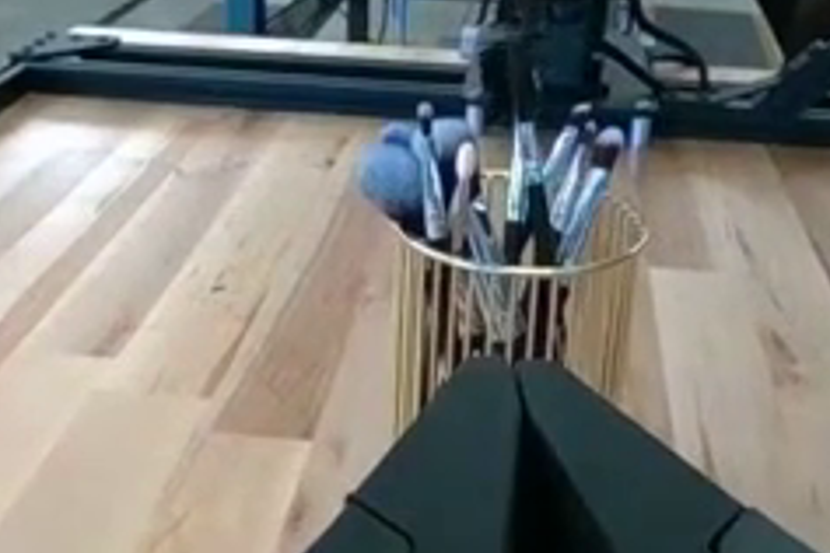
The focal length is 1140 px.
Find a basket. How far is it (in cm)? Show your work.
Position in the image: (474, 313)
Opposite edges: (397, 327), (633, 292)
Apparent size = √((633 - 397)² + (327 - 292)²) = 239 px
True size ≈ 7.4 cm
Distance from the camera = focal length × true size / apparent size = 1140 × 7.4 / 239 = 35.3 cm
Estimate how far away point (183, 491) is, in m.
0.377
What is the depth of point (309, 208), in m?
0.600
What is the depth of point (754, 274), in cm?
54.7
